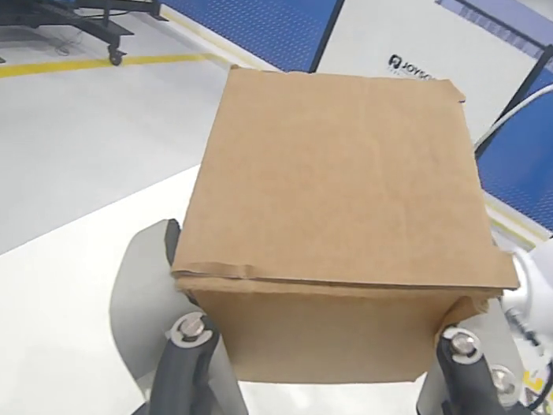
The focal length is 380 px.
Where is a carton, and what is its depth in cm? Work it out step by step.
Position in the image: (336, 207)
Opposite edges: (183, 222), (493, 239)
Apparent size = sqrt((493 - 183)^2 + (239 - 222)^2) = 310 px
Real size: about 7.7 cm
Distance from the camera = focal length * real size / apparent size = 380 * 7.7 / 310 = 9.4 cm
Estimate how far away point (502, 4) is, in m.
3.889
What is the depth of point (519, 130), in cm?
272.0
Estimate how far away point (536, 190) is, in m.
2.903
